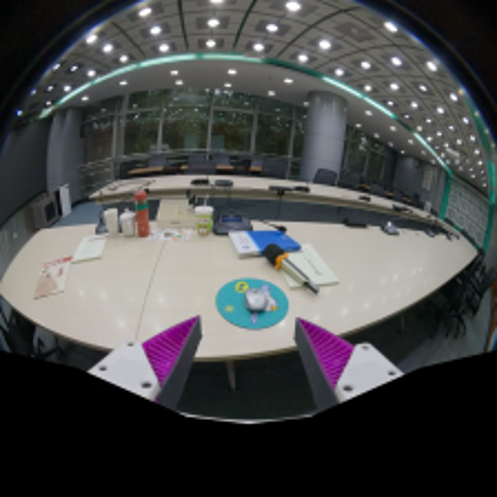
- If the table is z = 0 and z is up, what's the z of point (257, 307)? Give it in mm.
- ~24 mm
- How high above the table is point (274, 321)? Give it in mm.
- ~0 mm
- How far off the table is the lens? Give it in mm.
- ~418 mm
